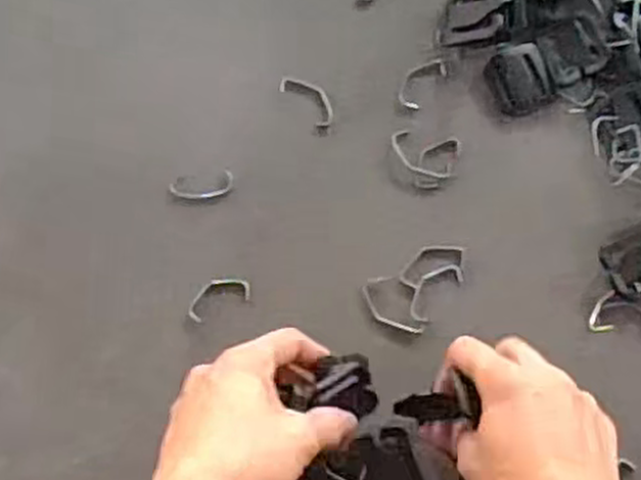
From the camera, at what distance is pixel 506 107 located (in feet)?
1.553

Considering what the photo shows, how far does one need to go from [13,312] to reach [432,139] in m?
0.261

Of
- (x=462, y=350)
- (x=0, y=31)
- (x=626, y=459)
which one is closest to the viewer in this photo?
(x=462, y=350)

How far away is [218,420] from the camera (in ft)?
1.138

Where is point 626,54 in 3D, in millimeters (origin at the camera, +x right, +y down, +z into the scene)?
(174, -106, 462)

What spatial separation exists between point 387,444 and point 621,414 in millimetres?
130

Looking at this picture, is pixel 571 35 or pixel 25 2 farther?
pixel 25 2

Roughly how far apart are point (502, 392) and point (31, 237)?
28.2 cm

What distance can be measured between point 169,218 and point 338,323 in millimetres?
119

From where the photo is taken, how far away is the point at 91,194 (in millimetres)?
483

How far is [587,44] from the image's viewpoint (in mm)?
471

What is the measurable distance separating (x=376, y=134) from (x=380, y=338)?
118mm

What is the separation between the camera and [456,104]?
47.4 centimetres

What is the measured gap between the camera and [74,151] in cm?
49.5

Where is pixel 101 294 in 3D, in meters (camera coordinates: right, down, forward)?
(-0.127, 0.032, 0.467)

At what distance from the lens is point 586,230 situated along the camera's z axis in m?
0.459

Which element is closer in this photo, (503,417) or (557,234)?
(503,417)

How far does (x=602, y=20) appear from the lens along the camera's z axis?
1.559 feet

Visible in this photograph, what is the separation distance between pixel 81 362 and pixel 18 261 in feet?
0.229

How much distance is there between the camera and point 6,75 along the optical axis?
510 millimetres

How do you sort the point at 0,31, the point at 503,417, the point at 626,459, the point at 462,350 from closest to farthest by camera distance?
the point at 503,417, the point at 462,350, the point at 626,459, the point at 0,31

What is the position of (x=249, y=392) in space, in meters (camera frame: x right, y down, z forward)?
(-0.032, 0.069, 0.365)

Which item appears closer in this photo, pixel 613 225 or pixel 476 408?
pixel 476 408
